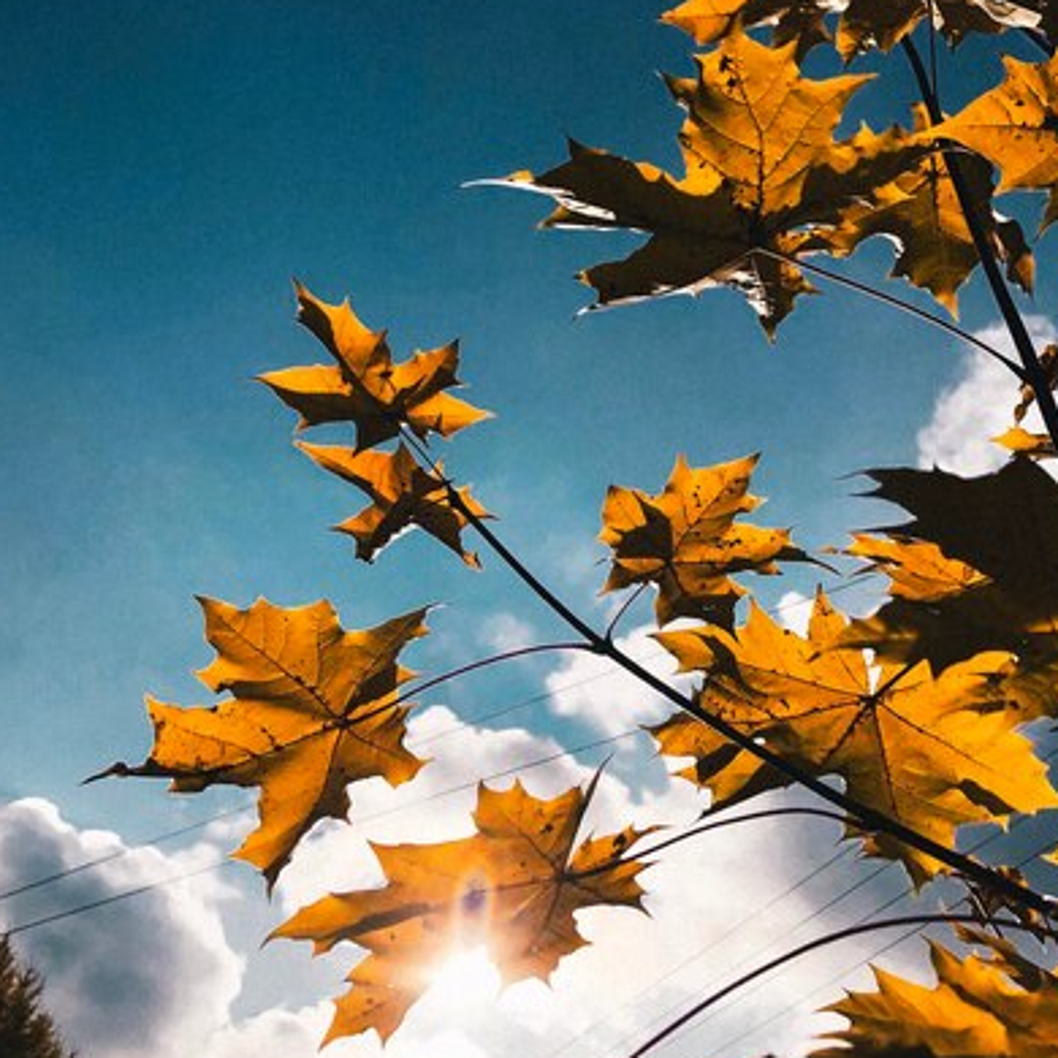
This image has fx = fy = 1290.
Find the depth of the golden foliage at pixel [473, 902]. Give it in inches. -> Looks like 19.0 in.
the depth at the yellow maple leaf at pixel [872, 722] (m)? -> 0.459 m or so.
